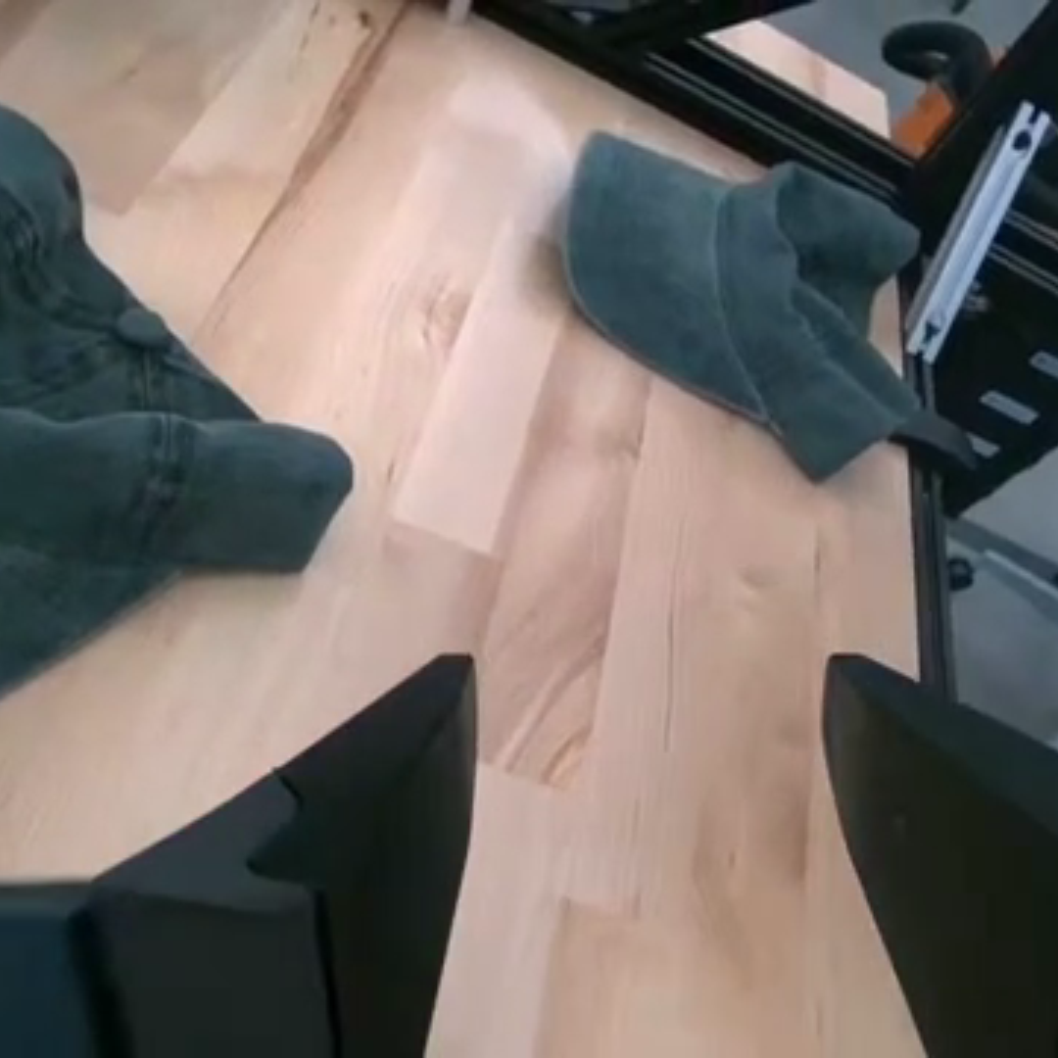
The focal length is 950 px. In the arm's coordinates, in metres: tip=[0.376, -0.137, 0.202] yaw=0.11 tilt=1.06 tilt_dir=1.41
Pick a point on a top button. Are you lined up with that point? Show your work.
Top button: pixel (139, 324)
Spot straight below the gripper: (287, 1021)
Gap right in the image ≈ -0.094 m
Gap up in the image ≈ 0.213 m
Image right, in the arm's axes = (cos(yaw), sin(yaw)) = (cos(0.11), sin(0.11)) = (0.994, 0.110)
Image up, in the arm's axes = (-sin(yaw), cos(yaw)) = (-0.110, 0.994)
Move = gap right · image right + gap up · image up = -0.094 · (0.994, 0.110) + 0.213 · (-0.110, 0.994) = (-0.117, 0.201) m
Goal = tip + move = (0.376, -0.137) + (-0.117, 0.201) = (0.259, 0.064) m
Distance to move = √((-0.117)² + 0.201²) = 0.233 m
Lined up (within 0.02 m)? 0.233 ≥ 0.02, so no
